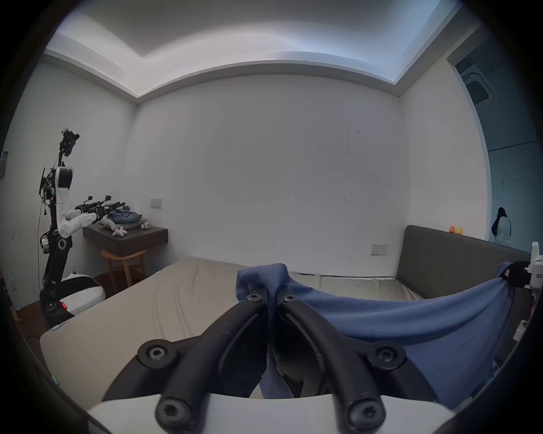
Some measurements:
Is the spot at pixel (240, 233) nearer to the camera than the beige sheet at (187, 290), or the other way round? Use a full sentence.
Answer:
Depth-wise, of the beige sheet at (187, 290) and the spot at pixel (240, 233), the nearer is the beige sheet at (187, 290).
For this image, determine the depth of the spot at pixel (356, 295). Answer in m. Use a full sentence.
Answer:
The range from the camera to the spot at pixel (356, 295) is 0.92 m.
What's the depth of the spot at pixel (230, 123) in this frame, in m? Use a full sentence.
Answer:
The range from the camera to the spot at pixel (230, 123) is 1.24 m.
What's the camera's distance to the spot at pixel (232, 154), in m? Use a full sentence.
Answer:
As far as I can tell, the spot at pixel (232, 154) is 1.26 m from the camera.
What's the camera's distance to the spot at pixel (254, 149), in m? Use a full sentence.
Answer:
The spot at pixel (254, 149) lies at roughly 1.24 m from the camera.
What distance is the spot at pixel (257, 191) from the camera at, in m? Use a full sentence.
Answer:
The distance from the camera to the spot at pixel (257, 191) is 1.26 m.
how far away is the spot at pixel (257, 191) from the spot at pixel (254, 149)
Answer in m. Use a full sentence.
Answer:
Going straight from the spot at pixel (254, 149) to the spot at pixel (257, 191) covers 0.35 m.
